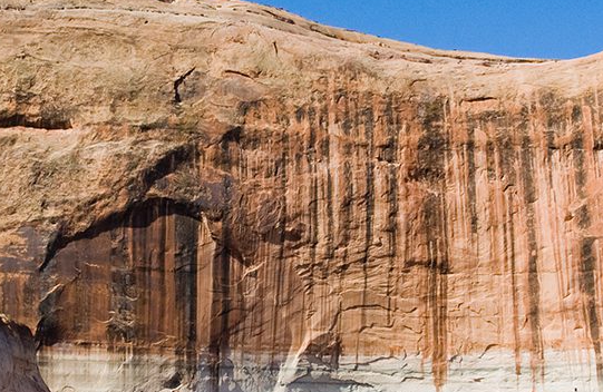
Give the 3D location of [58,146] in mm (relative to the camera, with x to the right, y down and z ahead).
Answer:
(-13018, -2675, 60487)

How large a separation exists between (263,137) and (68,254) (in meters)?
12.9

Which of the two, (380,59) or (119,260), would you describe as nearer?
(119,260)

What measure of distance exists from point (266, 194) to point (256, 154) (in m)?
2.33

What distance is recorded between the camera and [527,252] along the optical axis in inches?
2483

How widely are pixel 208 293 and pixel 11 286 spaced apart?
1019cm

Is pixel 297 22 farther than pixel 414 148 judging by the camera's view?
Yes

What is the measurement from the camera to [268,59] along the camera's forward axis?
65.5 meters

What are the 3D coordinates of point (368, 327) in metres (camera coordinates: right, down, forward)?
(3.54, 7.04, 61.07)

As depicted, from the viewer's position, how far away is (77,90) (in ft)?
204

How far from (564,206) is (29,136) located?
95.9 feet

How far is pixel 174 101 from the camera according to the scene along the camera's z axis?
62.7 meters

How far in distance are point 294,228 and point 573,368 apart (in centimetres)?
1614

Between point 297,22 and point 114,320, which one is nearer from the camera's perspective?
point 114,320

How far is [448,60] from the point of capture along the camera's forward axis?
74.5 metres

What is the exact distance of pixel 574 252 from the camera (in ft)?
204

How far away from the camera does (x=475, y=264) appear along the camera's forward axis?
207ft

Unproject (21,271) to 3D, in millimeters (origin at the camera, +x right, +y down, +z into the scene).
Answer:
(-14062, 3769, 56381)

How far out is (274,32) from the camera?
223 ft

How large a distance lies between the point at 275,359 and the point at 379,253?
8.34 m

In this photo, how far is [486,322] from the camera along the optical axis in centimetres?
6198
